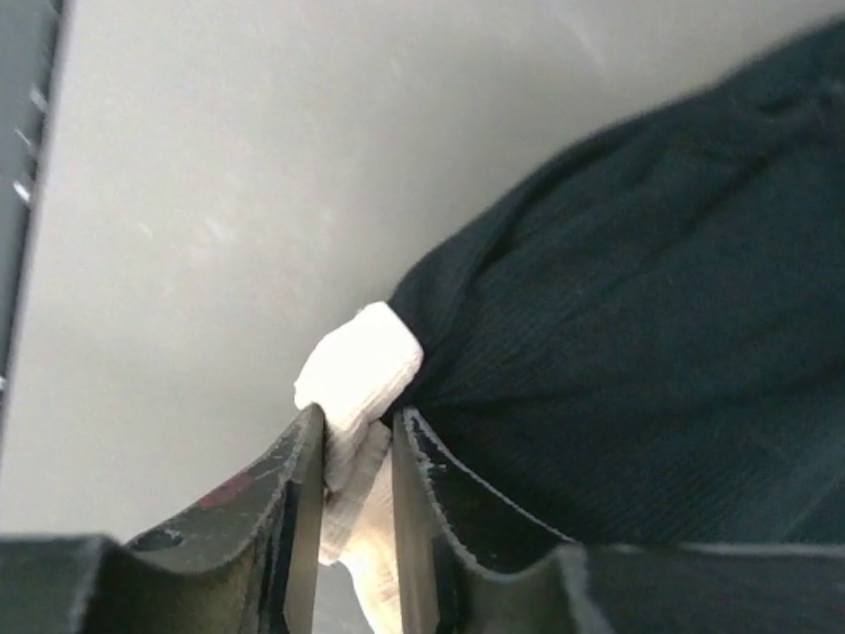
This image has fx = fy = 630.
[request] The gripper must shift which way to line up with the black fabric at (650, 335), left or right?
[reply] Right
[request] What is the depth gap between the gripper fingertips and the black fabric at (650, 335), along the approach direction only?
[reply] 0.9 cm
